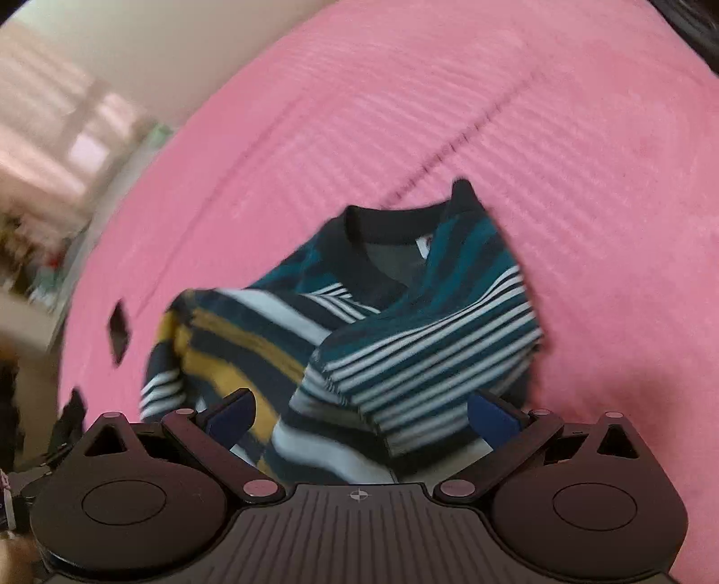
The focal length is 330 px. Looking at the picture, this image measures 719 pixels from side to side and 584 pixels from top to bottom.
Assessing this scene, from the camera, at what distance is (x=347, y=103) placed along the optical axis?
35.1 centimetres

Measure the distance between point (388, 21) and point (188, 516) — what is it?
25.38 inches

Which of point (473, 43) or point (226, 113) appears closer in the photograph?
point (473, 43)

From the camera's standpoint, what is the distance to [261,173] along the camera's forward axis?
0.385 m

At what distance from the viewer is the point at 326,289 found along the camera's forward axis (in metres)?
0.252

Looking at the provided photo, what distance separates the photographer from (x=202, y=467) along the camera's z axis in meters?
0.065

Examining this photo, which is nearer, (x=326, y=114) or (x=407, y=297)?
(x=407, y=297)

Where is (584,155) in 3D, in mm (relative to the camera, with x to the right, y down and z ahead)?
(162, -113, 188)

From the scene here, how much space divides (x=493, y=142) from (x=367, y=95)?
187 mm

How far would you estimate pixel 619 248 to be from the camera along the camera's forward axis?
0.531 ft

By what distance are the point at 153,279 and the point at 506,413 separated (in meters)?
0.534

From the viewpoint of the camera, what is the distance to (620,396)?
141mm

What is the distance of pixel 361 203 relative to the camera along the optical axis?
0.275 metres

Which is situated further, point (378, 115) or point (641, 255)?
point (378, 115)

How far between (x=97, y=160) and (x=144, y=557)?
6.280 feet

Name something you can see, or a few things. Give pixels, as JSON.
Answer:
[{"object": "sweater", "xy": [404, 324]}, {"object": "dark rectangle", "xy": [117, 330]}]

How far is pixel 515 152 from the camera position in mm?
218

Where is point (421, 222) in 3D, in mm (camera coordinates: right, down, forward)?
(42, -63, 233)
